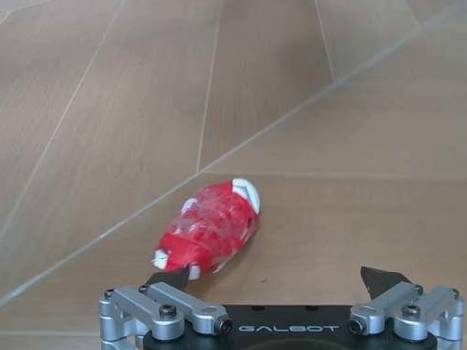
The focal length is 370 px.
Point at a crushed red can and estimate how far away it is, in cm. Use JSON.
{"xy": [208, 226], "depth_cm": 24.1}
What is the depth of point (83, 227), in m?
0.28
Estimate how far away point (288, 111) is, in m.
0.38
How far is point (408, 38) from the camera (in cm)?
48.0
